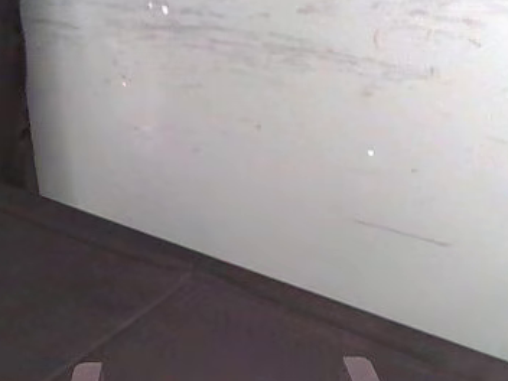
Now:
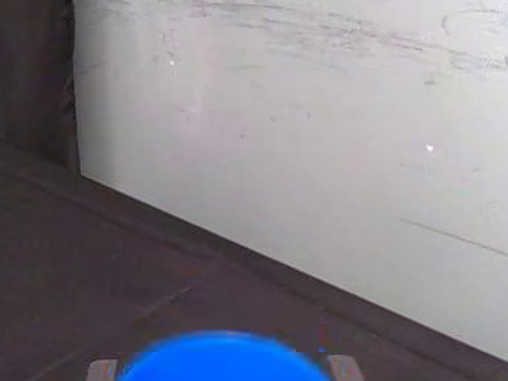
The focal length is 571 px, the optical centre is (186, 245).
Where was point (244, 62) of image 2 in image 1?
[194, 81]
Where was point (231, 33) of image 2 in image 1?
[179, 54]
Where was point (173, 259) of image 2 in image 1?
[145, 272]
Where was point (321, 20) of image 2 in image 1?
[263, 39]
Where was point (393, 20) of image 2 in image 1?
[329, 38]
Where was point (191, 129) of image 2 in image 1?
[146, 146]
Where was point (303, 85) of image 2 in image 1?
[251, 100]
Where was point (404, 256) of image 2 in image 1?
[355, 253]
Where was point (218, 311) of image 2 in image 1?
[192, 317]
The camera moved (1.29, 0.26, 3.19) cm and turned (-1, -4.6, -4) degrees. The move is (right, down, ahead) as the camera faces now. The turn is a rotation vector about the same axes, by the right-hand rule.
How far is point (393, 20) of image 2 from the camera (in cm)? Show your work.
In image 1: (329, 38)
Lens distortion: small
With the camera's turn undone = (329, 38) rotated by (1, 4.6, 4) degrees = (395, 34)
Shift in y = 34 - 20 = 14 px
Pixels from centre = 34 - 245 = -211 px
Depth = (focal length * move down - pixels from centre * move ahead) / shift = (571 * 0.26 - (-211) * 3.19) / 14 = (148.46 - (-673.09)) / 14 = 821.55 / 14 = 58.7 cm
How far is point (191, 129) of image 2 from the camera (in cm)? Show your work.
In image 1: (146, 146)
Lens distortion: small
With the camera's turn undone = (146, 146) rotated by (1, 4.6, 4) degrees = (199, 135)
Shift in x = 199 - 191 = 8 px, too small to triangulate
Depth: about 85.9 cm
